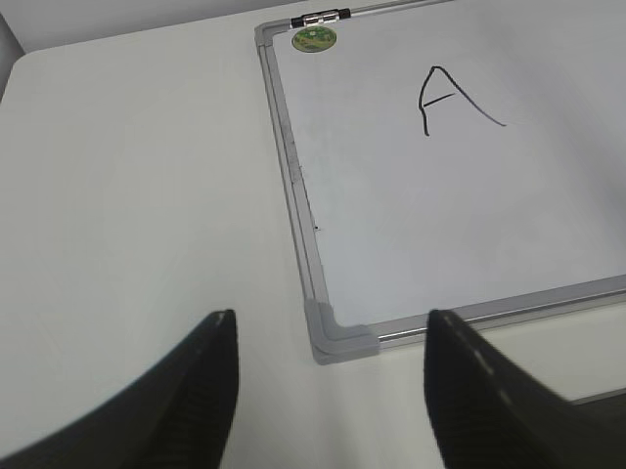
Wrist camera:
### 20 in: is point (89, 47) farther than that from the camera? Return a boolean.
true

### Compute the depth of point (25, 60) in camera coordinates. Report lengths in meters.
about 0.632 m

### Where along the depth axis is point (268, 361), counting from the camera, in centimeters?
about 35.3 cm

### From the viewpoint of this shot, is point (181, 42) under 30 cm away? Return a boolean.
false

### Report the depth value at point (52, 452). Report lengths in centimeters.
about 6.4 cm

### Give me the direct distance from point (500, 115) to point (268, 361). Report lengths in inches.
about 12.9 in

